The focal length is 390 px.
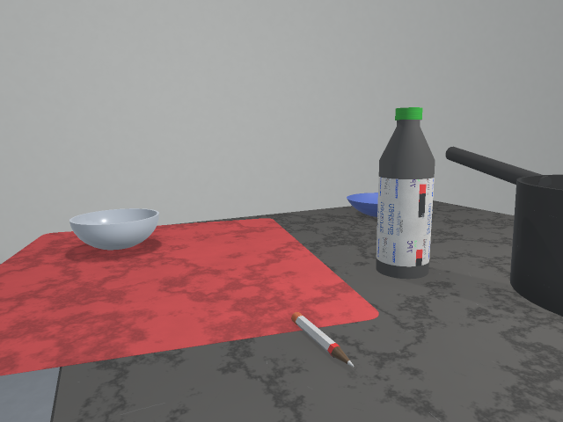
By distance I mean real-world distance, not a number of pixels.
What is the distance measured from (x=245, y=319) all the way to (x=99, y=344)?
0.12 metres

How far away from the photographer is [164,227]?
0.73 meters

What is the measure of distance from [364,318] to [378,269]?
0.13 m

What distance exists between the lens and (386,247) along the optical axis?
17.85 inches

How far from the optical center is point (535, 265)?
1.213 feet

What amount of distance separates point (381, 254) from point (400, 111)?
0.550ft

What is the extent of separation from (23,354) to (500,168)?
55.7cm

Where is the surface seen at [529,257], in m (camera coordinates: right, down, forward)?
(0.246, 0.046, 0.378)

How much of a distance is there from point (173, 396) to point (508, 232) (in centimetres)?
60.9

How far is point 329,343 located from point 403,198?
205 millimetres

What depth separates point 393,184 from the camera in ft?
1.43

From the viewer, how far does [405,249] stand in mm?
441

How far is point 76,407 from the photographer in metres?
0.25

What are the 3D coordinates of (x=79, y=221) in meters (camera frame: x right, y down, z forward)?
(-0.311, 0.016, 0.614)

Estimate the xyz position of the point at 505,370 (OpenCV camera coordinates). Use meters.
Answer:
(0.158, 0.113, 0.270)

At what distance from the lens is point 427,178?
43.0 centimetres

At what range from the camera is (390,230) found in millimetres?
447

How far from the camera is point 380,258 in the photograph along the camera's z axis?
1.526 feet
